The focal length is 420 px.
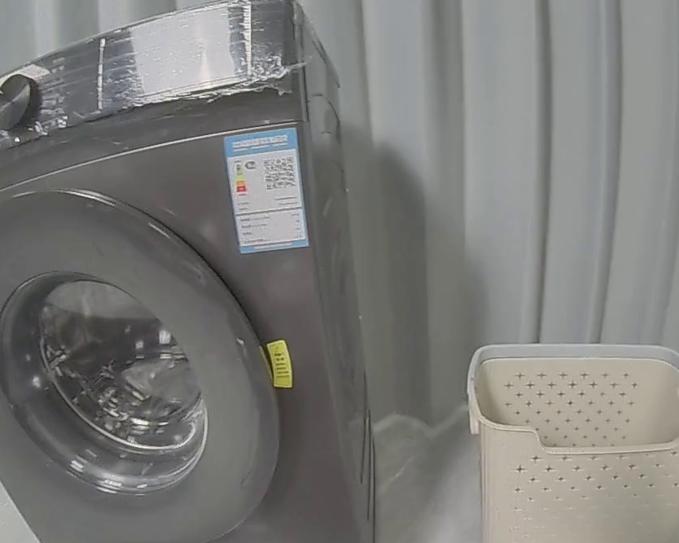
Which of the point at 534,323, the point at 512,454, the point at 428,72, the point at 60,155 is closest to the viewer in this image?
the point at 60,155

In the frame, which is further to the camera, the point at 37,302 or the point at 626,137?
the point at 626,137

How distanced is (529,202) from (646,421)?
21.43 inches

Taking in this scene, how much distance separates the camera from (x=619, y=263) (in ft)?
3.03

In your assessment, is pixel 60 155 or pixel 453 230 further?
pixel 453 230

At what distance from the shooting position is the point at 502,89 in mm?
864

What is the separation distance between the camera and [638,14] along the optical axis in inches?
30.15

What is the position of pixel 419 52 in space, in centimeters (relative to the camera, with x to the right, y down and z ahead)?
(14.9, -45.4, 82.8)

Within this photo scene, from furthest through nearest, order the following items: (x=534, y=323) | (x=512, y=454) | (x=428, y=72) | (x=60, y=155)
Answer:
(x=534, y=323)
(x=428, y=72)
(x=512, y=454)
(x=60, y=155)

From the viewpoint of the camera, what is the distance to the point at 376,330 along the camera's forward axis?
101.8cm

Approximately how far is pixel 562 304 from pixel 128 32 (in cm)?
101.7

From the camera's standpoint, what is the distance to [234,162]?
1.295 ft

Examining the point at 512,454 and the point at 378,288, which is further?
the point at 378,288

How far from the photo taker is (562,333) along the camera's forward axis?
99.0 centimetres

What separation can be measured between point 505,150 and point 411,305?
41.8 cm

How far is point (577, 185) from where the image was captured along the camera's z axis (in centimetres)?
89.7

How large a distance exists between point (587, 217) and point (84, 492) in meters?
1.14

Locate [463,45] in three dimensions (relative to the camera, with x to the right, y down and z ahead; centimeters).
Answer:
(25.1, -50.2, 86.2)

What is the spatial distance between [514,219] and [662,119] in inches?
17.55

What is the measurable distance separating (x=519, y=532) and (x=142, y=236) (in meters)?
0.64

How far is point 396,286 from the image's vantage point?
38.50 inches

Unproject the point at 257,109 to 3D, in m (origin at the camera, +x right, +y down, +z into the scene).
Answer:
(-0.075, -0.146, 0.380)

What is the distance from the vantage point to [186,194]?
0.41 metres
